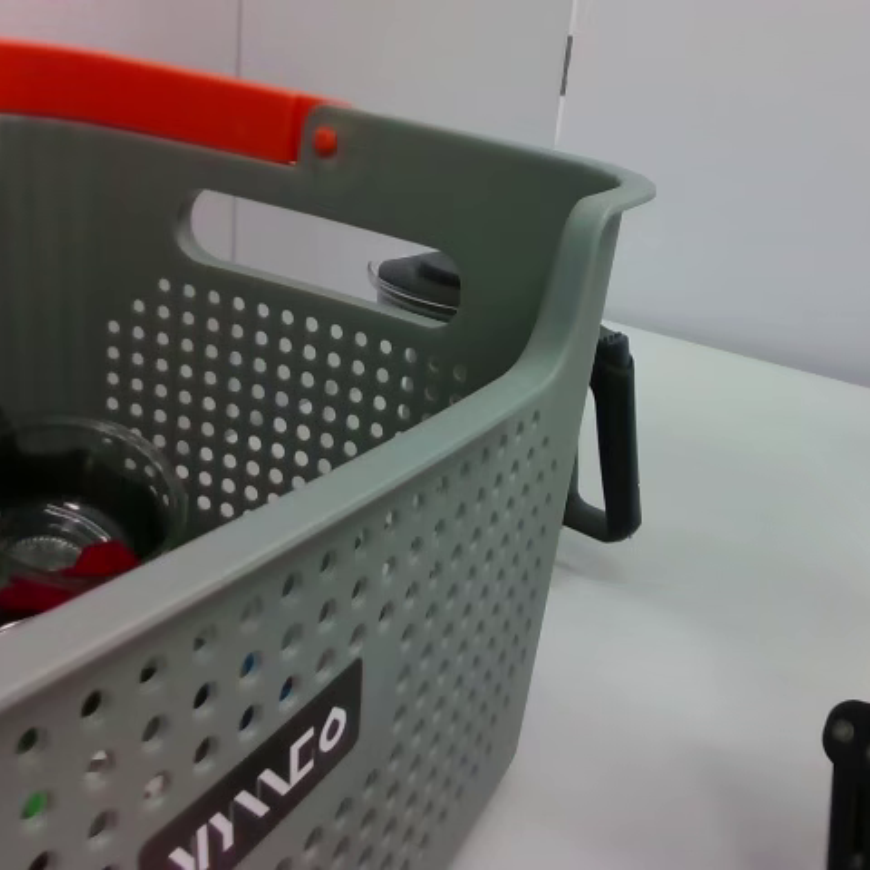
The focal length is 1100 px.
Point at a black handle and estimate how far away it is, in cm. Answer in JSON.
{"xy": [611, 381], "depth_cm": 45.5}
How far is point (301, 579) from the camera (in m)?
0.186
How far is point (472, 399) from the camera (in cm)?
23.0
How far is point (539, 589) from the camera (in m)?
0.322
